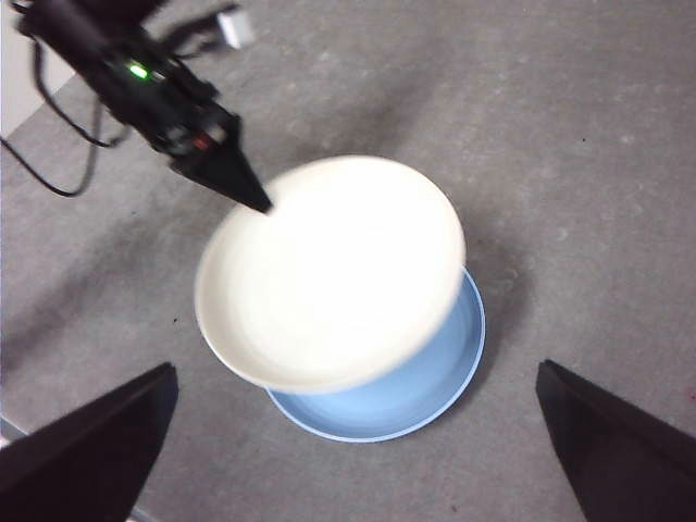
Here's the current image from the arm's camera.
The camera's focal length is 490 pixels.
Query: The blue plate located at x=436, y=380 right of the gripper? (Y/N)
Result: Y
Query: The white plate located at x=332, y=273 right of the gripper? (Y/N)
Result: N
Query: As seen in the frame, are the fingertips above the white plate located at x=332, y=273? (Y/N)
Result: N.
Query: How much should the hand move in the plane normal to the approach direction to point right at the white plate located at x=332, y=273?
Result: Move 1.9 centimeters to the left and 7.5 centimeters down.
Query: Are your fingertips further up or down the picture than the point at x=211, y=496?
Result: The fingertips are further up in the picture.
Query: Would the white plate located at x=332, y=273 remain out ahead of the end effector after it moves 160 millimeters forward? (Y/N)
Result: Y
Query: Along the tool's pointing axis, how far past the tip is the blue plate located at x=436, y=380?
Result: 23.7 centimeters ahead.
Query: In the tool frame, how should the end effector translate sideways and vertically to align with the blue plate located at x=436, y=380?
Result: Aligning the claw with the blue plate located at x=436, y=380 in the gripper's frame takes 6.5 centimeters to the right and 16.7 centimeters down.
